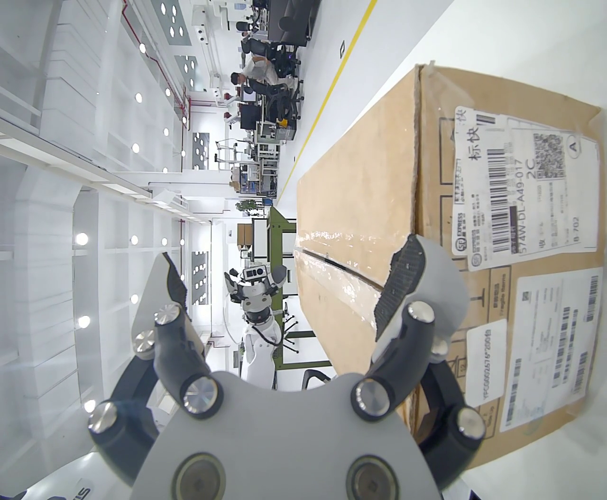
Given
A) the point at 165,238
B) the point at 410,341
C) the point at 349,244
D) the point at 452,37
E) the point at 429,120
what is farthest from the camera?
the point at 165,238

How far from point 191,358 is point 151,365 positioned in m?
0.02

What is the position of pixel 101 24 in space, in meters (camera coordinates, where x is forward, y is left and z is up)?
(3.338, 3.265, 3.603)

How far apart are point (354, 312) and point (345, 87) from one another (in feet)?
7.72

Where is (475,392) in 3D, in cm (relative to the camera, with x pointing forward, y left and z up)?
(11.1, -9.6, -8.2)

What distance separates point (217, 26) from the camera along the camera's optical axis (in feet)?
14.45

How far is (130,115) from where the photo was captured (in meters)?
4.56

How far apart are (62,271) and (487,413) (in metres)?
5.39

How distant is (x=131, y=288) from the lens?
194.59 inches

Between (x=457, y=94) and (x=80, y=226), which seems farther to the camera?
(x=80, y=226)

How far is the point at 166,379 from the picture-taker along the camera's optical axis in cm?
6.1

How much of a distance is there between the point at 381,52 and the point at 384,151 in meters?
1.84

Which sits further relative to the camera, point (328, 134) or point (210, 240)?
point (210, 240)

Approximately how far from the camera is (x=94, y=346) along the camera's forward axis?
3936 mm

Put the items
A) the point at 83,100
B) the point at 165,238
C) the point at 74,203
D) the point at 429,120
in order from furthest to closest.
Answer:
the point at 165,238, the point at 74,203, the point at 83,100, the point at 429,120

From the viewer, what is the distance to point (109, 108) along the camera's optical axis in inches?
153.92

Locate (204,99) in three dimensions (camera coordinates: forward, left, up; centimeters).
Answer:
(611.8, 255.4, 387.3)

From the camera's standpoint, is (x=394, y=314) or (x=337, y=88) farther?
(x=337, y=88)

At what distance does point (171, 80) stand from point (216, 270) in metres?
5.24

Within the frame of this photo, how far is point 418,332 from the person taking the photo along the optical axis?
0.07m

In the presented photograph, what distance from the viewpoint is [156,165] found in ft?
18.65

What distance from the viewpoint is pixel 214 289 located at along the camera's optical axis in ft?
21.55

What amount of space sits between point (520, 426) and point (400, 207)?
15.3 centimetres
